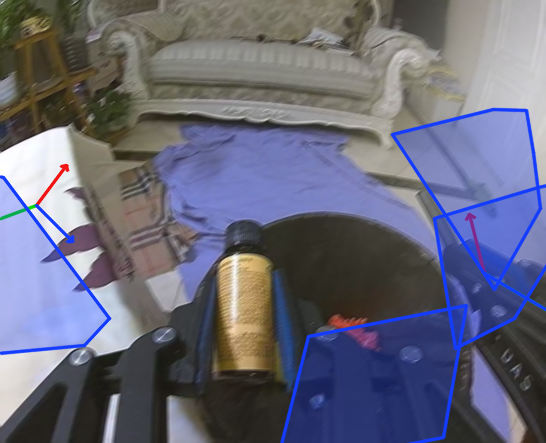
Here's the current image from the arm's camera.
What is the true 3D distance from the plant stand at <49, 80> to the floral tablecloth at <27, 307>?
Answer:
1343 mm.
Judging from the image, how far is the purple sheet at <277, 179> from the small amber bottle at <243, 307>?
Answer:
1164 mm.
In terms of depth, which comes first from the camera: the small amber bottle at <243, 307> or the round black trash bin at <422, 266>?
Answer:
The small amber bottle.
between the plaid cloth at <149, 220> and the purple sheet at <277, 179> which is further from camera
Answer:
The purple sheet.
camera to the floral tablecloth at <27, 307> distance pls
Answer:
122 mm.
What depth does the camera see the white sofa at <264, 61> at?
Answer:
1258 mm.
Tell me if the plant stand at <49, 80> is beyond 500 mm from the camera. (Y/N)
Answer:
Y.
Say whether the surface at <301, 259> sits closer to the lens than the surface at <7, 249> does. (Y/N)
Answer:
N.
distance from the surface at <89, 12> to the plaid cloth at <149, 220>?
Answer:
2672 mm.
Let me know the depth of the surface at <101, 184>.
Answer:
389 mm.
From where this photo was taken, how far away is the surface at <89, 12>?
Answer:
1779 mm.
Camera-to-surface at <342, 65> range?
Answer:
1270 mm.
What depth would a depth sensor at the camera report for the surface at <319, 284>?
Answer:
335 mm.
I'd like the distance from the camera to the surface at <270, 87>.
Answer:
1361 mm.
